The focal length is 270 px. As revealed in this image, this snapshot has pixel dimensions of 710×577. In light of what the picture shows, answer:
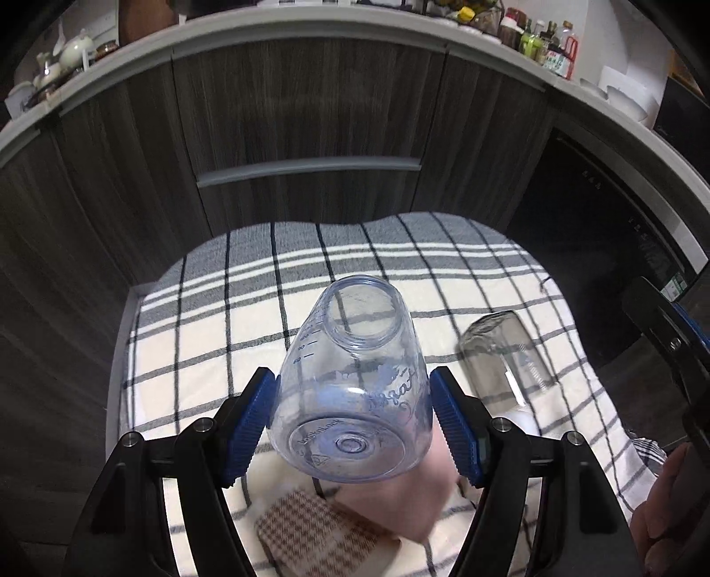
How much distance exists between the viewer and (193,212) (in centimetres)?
62.0

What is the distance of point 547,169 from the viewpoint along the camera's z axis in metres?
0.613

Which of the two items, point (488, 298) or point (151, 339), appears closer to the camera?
point (151, 339)

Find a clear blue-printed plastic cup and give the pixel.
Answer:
(355, 381)

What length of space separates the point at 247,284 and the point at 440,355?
23.0 cm

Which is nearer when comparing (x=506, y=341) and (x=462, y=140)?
(x=506, y=341)

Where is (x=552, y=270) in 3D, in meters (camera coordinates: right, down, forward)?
(0.648, -0.102, 0.705)

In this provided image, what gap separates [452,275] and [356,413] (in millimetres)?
292

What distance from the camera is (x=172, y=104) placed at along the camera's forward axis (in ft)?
1.223

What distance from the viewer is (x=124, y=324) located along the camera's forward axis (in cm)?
68.6

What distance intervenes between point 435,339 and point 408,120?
1.834 feet

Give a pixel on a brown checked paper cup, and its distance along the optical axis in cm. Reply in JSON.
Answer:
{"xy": [310, 533], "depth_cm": 12.3}

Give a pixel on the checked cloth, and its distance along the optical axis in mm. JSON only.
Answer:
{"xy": [213, 346], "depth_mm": 252}

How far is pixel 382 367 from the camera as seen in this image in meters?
0.100

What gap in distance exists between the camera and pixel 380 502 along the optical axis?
131 millimetres

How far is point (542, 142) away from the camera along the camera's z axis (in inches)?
23.16

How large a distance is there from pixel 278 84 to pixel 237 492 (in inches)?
26.29

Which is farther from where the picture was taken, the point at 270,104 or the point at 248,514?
the point at 270,104

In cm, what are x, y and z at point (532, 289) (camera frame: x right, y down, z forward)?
(26.6, -1.8, 33.8)

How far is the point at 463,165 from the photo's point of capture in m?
0.683
